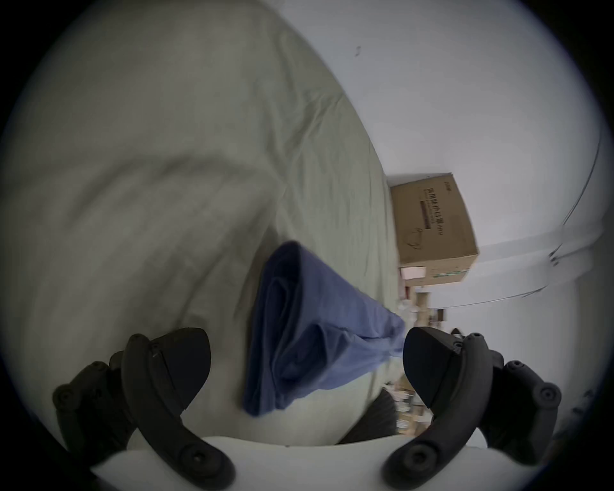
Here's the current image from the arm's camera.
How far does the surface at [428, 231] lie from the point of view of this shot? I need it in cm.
94.5 centimetres
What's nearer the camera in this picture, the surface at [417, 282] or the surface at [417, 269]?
the surface at [417, 269]
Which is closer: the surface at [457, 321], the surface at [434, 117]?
the surface at [434, 117]
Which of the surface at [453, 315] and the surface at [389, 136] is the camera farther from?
the surface at [453, 315]
